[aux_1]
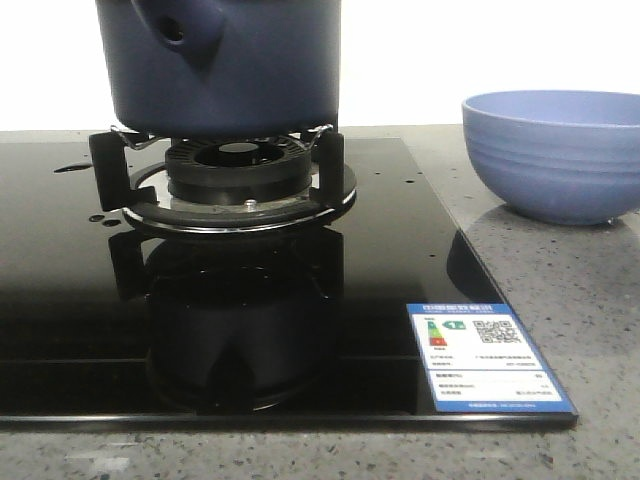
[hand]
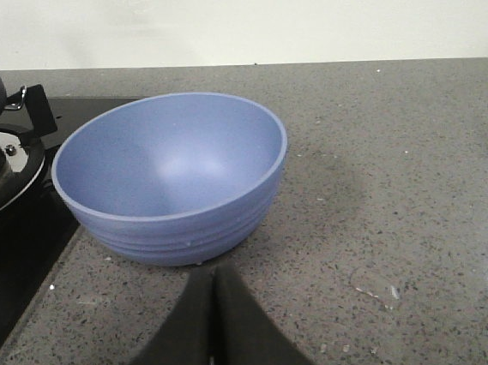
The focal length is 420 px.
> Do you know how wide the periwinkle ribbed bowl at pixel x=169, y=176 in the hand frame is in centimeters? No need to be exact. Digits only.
13
